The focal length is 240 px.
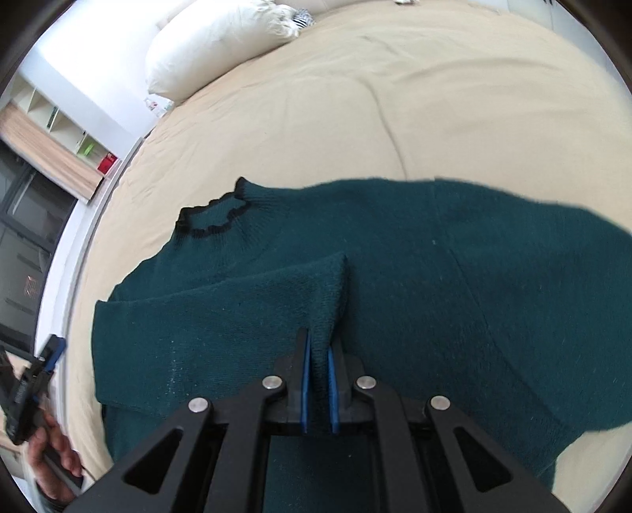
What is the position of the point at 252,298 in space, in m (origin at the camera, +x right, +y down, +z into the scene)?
(-0.044, 0.015, 0.160)

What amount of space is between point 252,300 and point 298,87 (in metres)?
0.40

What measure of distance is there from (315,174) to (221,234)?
108 millimetres

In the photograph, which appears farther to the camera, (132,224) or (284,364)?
(132,224)

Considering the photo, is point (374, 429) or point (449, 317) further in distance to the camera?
point (449, 317)

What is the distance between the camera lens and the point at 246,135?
0.32 metres

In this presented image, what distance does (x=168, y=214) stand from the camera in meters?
0.33

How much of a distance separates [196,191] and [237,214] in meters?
0.15

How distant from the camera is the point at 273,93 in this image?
36.7 centimetres

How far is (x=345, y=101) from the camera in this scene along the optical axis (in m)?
0.26

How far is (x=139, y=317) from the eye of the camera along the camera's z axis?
0.21 metres

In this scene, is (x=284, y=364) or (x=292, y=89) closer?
(x=284, y=364)

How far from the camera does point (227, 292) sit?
171mm

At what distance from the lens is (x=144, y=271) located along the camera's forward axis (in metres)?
0.26

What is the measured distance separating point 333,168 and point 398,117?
0.334ft

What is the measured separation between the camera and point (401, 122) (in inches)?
8.17

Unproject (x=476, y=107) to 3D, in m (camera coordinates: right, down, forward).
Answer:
(0.176, -0.187, 0.177)

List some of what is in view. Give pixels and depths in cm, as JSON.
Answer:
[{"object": "dark green sweater", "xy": [395, 276], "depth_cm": 13.5}]
